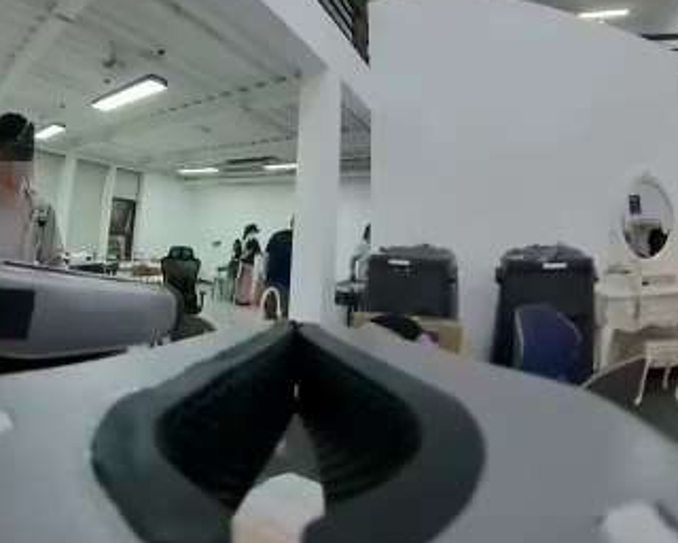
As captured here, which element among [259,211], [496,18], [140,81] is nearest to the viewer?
[140,81]

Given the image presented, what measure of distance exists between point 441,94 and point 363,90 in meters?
0.714

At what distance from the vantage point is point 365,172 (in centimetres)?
527.3

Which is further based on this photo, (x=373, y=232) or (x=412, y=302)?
(x=373, y=232)

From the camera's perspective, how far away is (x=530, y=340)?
1.433 metres

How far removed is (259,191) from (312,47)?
4.216m

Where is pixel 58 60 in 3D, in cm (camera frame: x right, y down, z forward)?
(-250.8, -169.8, 172.6)

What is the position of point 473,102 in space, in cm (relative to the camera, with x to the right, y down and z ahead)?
(120.2, -135.5, 238.9)

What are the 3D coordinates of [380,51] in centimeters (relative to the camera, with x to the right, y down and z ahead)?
(48.0, -211.7, 264.6)

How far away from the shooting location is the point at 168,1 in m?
1.303

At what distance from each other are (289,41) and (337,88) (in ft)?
1.871

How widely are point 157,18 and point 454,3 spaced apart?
270.3 cm

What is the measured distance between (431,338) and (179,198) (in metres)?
5.646

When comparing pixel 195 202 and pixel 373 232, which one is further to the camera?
pixel 195 202

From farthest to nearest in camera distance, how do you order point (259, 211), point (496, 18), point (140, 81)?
point (259, 211)
point (496, 18)
point (140, 81)

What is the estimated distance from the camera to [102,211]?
4914 millimetres

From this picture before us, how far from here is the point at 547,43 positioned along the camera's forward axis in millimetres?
2059

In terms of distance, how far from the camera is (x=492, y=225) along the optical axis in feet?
8.147

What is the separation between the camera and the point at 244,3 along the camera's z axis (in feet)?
3.989

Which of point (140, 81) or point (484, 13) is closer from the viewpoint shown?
point (140, 81)

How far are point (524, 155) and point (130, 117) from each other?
15.077 ft

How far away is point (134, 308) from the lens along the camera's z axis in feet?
0.398

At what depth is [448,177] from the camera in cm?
257.1
